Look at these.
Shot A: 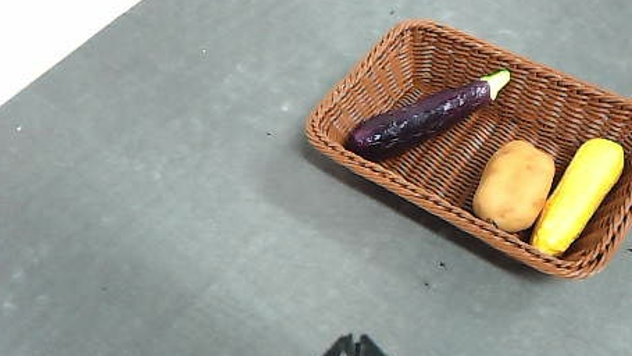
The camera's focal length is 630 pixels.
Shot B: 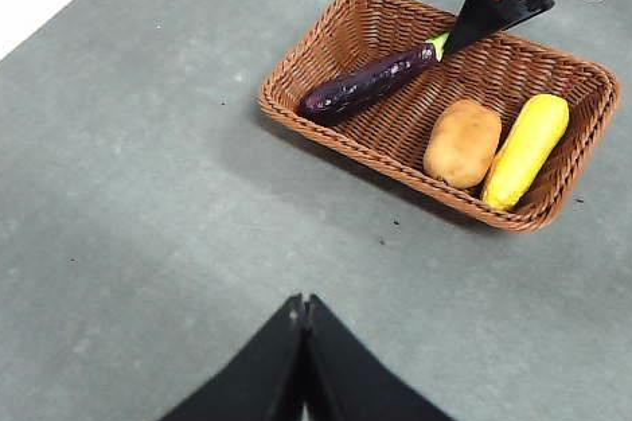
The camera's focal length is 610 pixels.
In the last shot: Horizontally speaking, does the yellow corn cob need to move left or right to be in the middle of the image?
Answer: left
